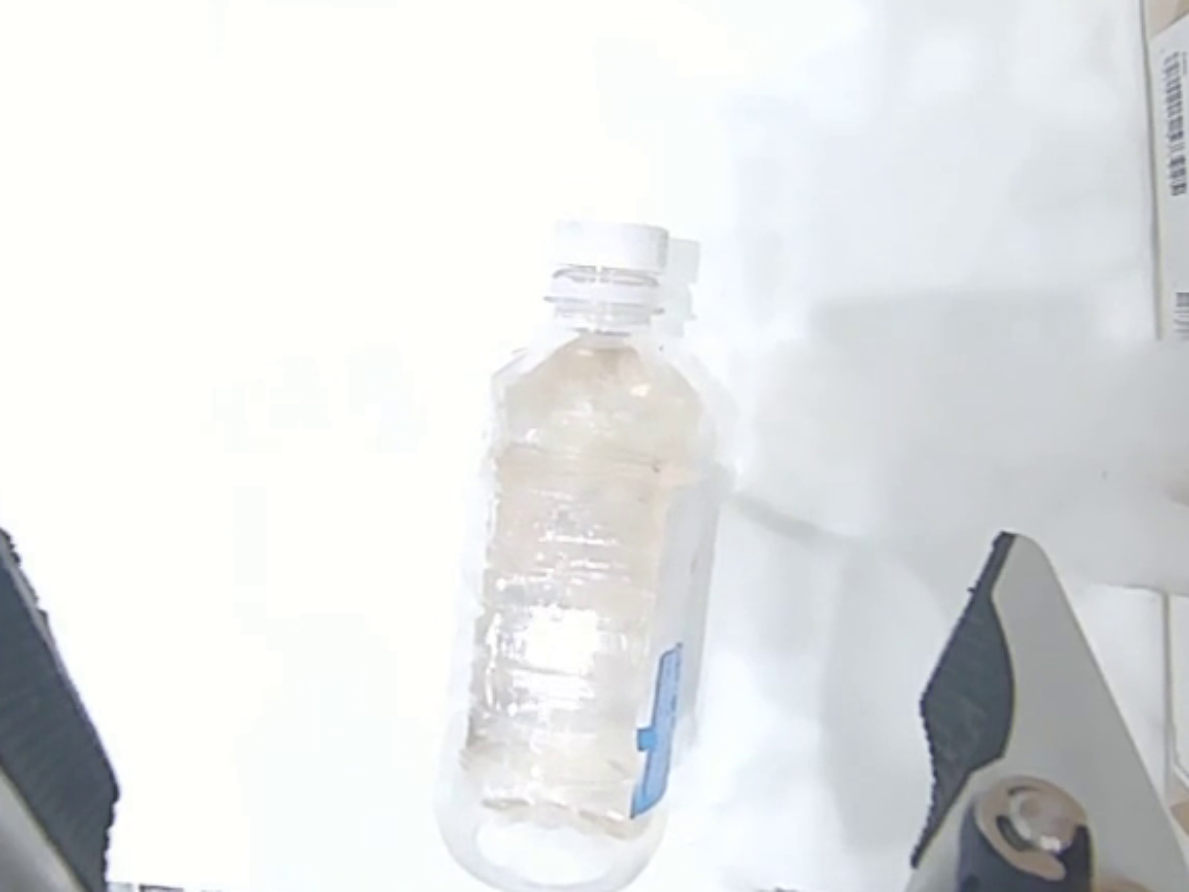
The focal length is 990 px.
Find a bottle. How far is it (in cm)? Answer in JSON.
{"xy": [598, 474], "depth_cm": 26.5}
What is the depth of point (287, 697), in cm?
34.5
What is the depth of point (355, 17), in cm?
29.4
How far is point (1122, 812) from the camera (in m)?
0.091
